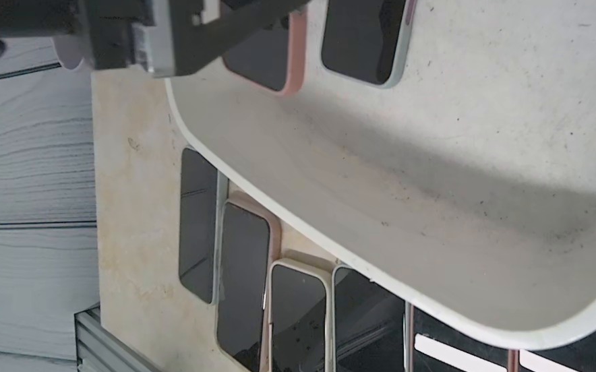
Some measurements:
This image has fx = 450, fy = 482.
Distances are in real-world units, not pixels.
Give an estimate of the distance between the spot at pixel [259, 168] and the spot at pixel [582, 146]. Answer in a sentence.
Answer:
The spot at pixel [582, 146] lies at a distance from the spot at pixel [259, 168] of about 0.205 m.
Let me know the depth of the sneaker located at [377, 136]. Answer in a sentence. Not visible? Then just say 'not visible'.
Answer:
not visible
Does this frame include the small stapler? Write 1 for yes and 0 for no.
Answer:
0
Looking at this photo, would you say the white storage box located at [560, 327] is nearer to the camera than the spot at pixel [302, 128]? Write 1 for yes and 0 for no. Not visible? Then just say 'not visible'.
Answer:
1
